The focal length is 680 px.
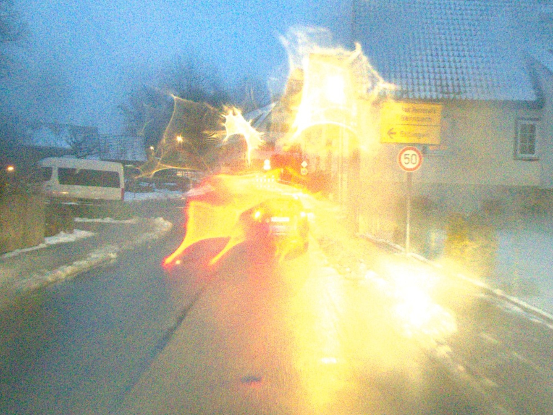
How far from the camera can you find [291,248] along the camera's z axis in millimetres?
18849

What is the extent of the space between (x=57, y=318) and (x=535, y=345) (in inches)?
221

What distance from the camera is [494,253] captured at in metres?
12.1

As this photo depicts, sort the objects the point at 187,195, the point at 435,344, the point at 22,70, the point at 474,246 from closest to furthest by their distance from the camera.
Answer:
the point at 435,344 < the point at 474,246 < the point at 187,195 < the point at 22,70

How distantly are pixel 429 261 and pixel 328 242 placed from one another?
600cm

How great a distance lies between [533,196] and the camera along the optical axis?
2393 centimetres

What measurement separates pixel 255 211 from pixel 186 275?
19.6 ft

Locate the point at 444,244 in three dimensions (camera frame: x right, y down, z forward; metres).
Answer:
(3.41, 0.72, 13.65)

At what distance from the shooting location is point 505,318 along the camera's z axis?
8124 mm

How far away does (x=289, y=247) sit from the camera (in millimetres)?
18903

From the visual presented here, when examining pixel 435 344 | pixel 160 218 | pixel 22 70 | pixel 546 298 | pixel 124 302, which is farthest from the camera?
pixel 22 70

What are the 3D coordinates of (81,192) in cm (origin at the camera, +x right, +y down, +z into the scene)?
(-940, -69, 3296)

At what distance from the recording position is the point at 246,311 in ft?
29.7

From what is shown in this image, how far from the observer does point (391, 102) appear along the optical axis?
639 inches

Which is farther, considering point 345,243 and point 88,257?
point 345,243

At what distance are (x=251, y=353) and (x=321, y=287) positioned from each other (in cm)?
445

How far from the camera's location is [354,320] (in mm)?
8544

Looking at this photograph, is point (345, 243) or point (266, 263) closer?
point (266, 263)

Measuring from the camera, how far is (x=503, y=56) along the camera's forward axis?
82.4 feet

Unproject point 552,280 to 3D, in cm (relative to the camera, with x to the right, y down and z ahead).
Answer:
(345, 87, 840)

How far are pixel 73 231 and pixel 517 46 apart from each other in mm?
17272

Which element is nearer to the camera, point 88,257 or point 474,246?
point 474,246

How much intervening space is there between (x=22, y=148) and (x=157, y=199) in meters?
39.8
